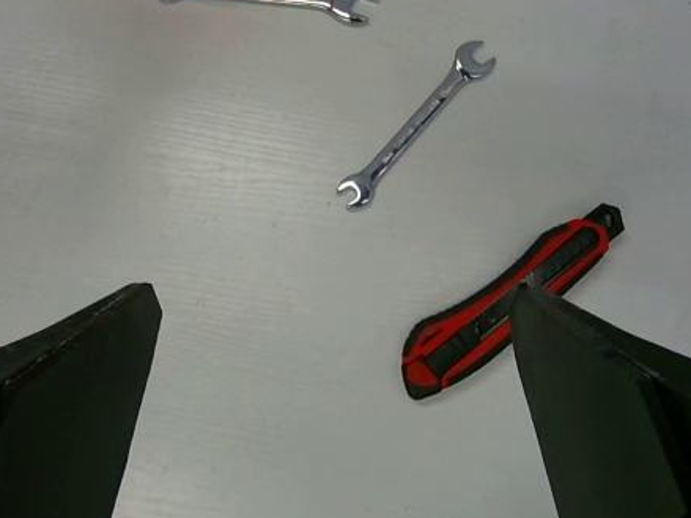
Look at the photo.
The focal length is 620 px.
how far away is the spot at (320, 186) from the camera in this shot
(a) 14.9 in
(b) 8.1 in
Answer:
a
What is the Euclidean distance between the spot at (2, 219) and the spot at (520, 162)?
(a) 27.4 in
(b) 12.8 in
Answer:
b
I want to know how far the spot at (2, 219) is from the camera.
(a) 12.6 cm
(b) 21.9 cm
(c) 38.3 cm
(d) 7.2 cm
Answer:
c
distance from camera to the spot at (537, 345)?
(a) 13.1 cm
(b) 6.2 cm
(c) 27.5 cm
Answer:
a
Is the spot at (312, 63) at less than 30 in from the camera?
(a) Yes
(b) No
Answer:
a
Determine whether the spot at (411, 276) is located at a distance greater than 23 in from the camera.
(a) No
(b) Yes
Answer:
a
